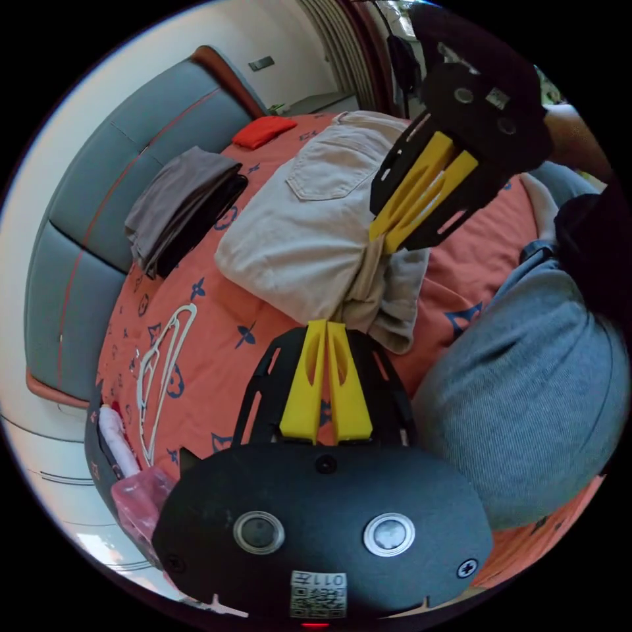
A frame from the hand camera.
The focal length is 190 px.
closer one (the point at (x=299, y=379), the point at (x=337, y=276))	the point at (x=299, y=379)
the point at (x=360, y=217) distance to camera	17.4 cm
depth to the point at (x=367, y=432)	6.0 cm
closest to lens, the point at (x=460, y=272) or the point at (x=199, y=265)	the point at (x=460, y=272)
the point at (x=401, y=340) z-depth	17.0 cm
